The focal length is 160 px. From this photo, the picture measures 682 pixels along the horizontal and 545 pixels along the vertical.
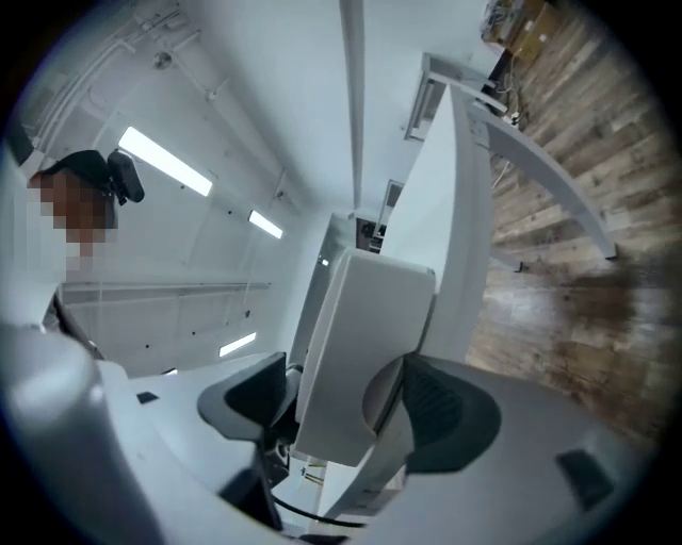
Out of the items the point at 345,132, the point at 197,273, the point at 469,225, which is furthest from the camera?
the point at 197,273

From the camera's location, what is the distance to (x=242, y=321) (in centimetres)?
396.4

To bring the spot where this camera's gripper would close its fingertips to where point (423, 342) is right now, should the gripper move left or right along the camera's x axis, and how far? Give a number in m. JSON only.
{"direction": "right", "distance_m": 0.069}

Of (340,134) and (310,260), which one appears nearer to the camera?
(340,134)

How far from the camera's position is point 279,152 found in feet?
8.466

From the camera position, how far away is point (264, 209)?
339.3 centimetres

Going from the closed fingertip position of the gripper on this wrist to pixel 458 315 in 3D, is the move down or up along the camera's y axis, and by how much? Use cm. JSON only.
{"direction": "up", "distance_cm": 2.2}

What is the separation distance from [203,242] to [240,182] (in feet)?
4.148

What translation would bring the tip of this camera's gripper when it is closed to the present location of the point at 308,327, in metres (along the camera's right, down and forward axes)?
(-1.149, 1.743, 5.215)

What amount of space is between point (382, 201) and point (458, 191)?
4.128m

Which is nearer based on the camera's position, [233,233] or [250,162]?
[250,162]

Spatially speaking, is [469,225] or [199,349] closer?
[469,225]

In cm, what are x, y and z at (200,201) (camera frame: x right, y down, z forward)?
(-218.1, -113.9, 187.8)

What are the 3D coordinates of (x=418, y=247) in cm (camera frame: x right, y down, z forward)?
(10.0, -3.7, 19.9)

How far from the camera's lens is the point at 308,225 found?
180.79 inches

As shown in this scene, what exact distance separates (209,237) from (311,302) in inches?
147.02

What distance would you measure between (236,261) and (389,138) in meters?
3.633

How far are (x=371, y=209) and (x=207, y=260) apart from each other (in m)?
4.100

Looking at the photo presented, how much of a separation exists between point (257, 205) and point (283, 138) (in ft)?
4.941

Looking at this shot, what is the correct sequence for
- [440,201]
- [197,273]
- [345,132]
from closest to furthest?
[440,201]
[345,132]
[197,273]

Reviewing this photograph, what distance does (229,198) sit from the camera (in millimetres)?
2358

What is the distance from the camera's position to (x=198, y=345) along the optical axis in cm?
258.0

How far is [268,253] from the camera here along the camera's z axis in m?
4.141

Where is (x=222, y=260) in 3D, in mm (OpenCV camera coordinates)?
(-2348, -294, 2718)

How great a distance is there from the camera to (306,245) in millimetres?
4575

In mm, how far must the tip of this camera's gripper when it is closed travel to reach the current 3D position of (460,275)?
113

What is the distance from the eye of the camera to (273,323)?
452.6 cm
